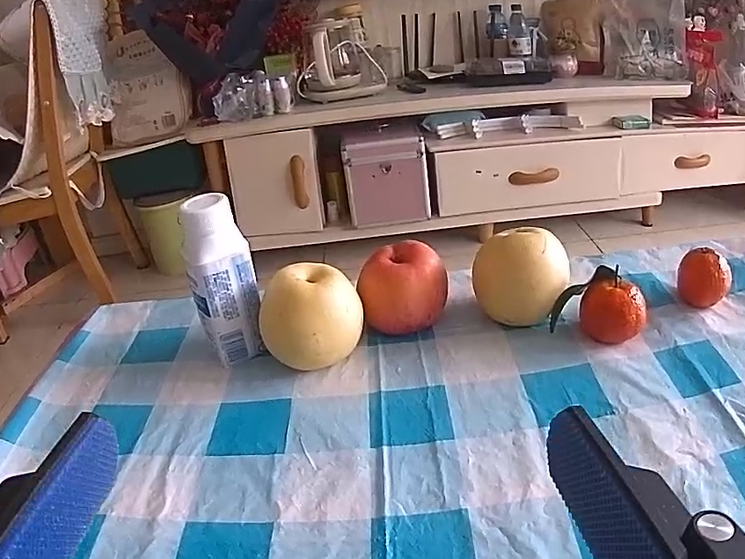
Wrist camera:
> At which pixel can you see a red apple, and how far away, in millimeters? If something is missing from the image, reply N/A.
(402, 286), 417 mm
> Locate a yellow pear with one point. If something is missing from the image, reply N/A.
(311, 315)
